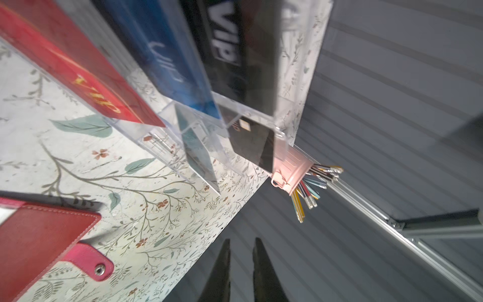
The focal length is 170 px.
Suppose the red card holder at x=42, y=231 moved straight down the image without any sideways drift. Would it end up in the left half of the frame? yes
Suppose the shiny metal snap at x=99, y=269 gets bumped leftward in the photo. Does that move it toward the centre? no
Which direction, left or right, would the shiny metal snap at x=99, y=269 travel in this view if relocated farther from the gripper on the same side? left
